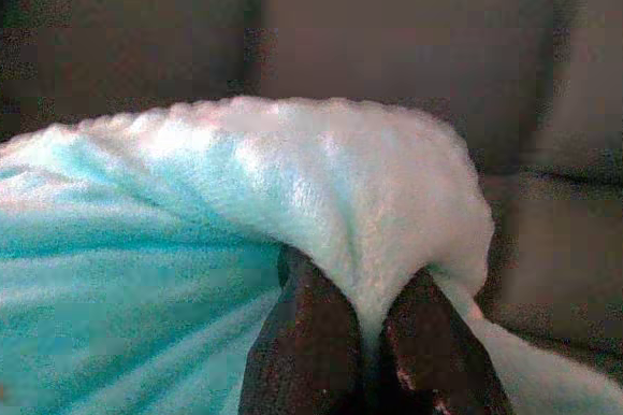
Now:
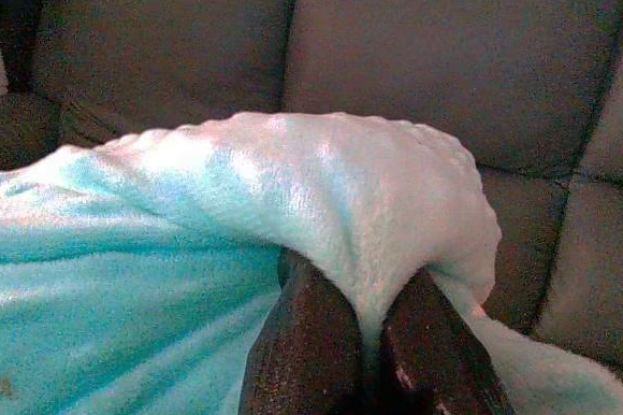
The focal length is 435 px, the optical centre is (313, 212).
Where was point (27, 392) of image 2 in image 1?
moved
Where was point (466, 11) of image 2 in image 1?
[426, 13]
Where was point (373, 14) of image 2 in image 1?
[338, 15]
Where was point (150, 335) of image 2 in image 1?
moved
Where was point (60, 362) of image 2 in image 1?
moved
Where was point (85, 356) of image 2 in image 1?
moved
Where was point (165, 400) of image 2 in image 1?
moved
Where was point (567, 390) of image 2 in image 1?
moved
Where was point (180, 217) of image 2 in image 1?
moved
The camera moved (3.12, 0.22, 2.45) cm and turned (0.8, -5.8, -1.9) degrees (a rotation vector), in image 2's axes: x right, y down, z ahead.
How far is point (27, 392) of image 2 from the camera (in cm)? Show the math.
In image 1: it moved, so can't triangulate
Estimated depth ≈ 8.2 cm
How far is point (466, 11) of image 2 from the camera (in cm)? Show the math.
In image 1: (426, 13)
Lens distortion: small
Corrected for the turn = (426, 13) rotated by (-0.8, 5.8, 1.9) degrees = (480, 19)
Shift in x = 480 - 466 = 14 px
Pixels from centre = 480 - 313 = 167 px
Depth = (focal length * move right - pixels from centre * move ahead) / shift = (435 * 3.12 - 167 * 2.45) / 14 = (1357.2 - 409.15) / 14 = 948.05 / 14 = 67.7 cm
